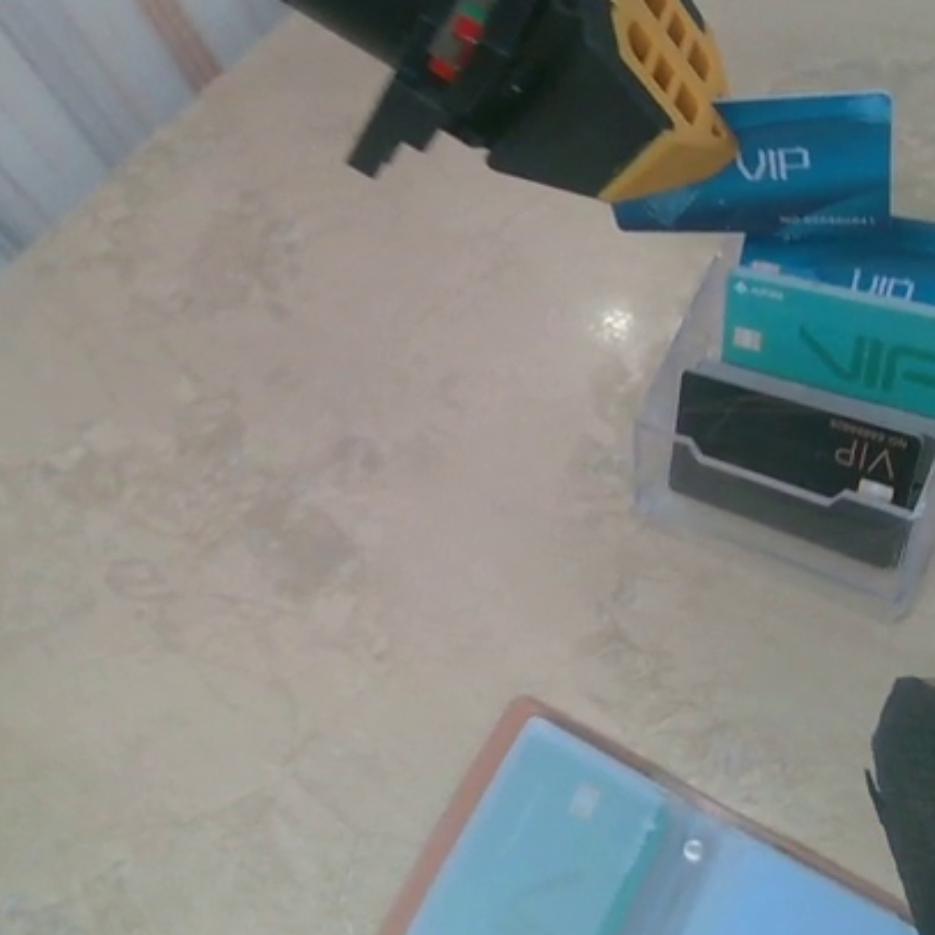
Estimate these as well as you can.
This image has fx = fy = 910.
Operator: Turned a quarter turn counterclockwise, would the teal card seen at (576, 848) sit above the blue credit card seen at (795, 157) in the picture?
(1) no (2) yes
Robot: (1)
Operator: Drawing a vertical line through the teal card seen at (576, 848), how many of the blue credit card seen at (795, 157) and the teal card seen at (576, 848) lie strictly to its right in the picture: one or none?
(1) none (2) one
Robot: (2)
